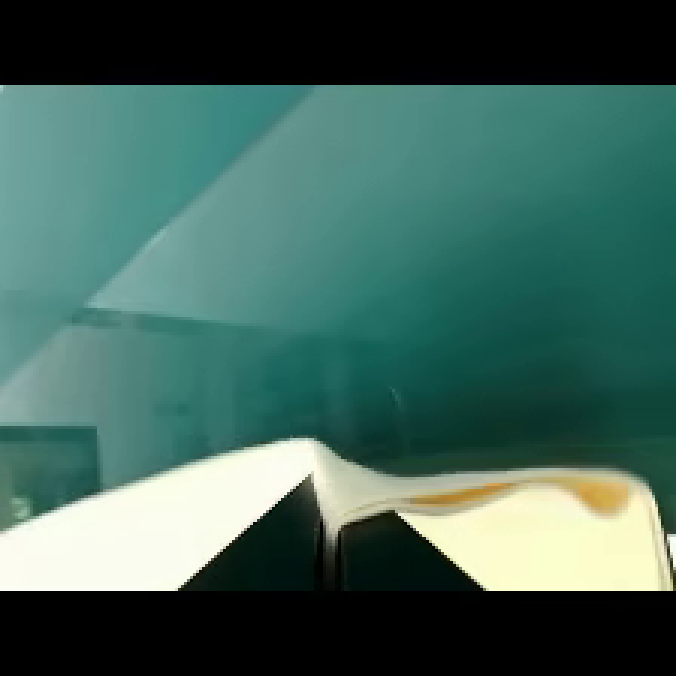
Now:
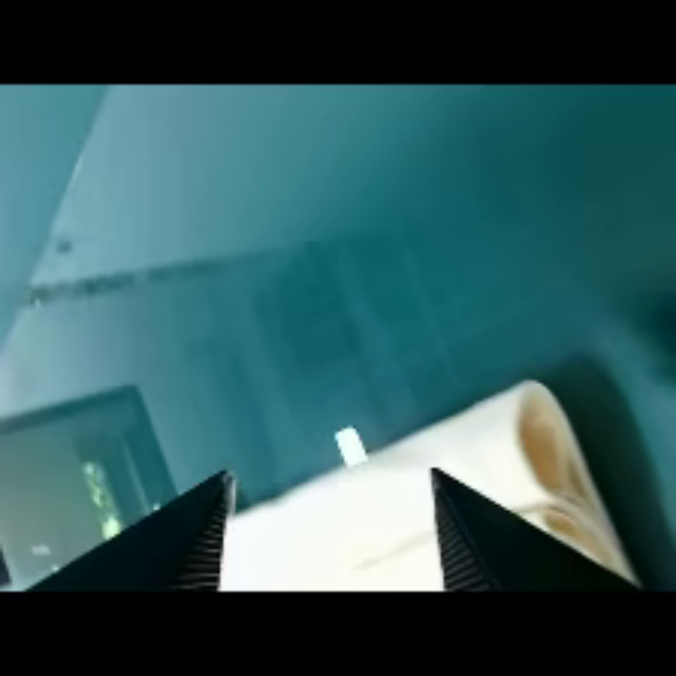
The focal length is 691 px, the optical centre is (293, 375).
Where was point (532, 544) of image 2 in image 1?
on the gripper
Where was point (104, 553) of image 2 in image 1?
on the gripper
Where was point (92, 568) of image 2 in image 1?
on the gripper
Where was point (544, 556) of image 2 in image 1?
on the gripper
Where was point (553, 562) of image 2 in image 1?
on the gripper
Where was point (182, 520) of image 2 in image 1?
on the gripper
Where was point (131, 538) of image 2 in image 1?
on the gripper
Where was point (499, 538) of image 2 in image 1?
on the gripper
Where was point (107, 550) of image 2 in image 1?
on the gripper
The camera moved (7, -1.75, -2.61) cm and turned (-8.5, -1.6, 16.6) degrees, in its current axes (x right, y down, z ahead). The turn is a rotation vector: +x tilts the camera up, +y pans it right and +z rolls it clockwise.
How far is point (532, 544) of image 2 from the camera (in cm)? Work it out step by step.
Same point in image 1: it moves with the camera, so can't triangulate
Depth ≈ 12.1 cm
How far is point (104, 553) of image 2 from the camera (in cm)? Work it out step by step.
Same point in image 1: it moves with the camera, so can't triangulate
Depth ≈ 12.3 cm
